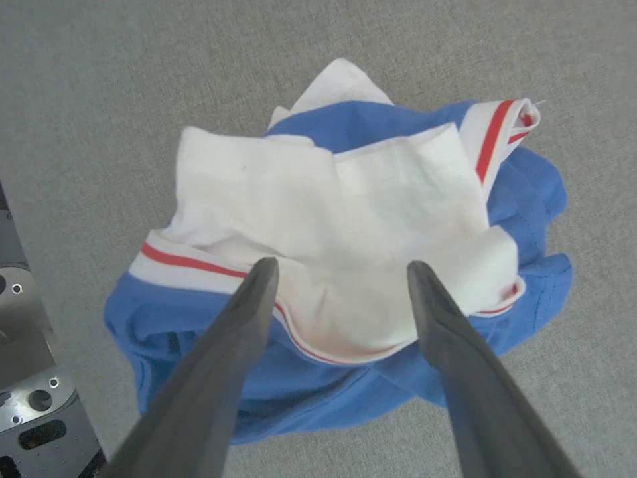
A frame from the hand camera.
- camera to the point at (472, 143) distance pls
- About 5.1 inches
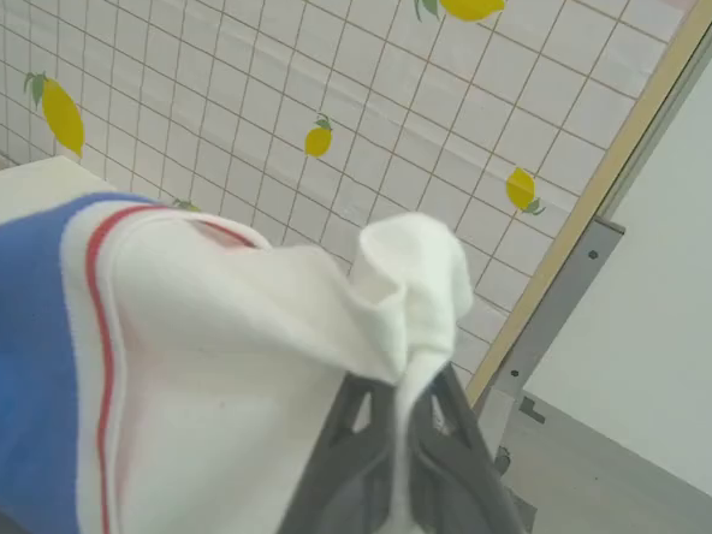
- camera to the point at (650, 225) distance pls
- About 27.5 inches
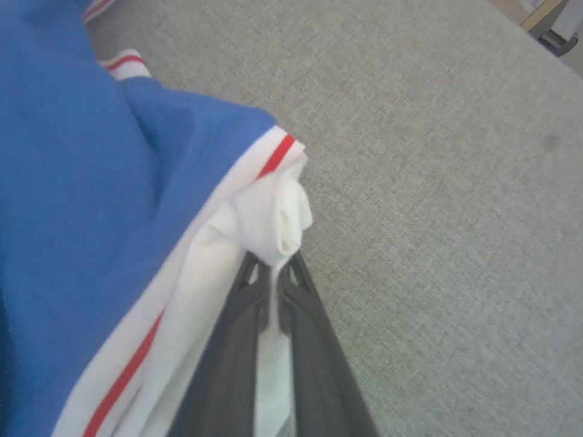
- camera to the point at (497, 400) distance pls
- About 4.8 inches
